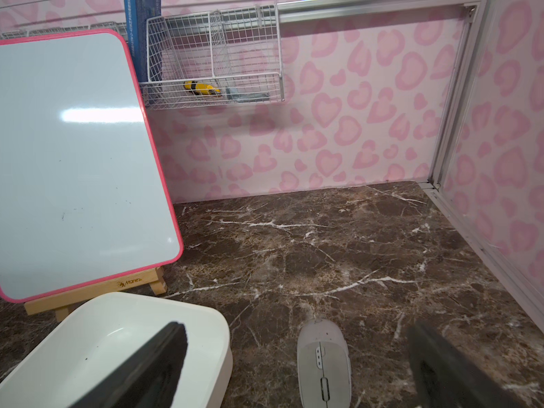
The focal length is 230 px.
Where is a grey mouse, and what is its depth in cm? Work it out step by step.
Position in the image: (323, 360)
Opposite edges: (297, 363), (350, 363)
Apparent size = 350 − 297 = 53 px
Physical size ≈ 6.1 cm
Depth = focal length × physical size / apparent size = 230 × 6.1 / 53 = 26.5 cm
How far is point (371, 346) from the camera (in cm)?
30.6
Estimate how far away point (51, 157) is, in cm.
34.7
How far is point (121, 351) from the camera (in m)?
0.336
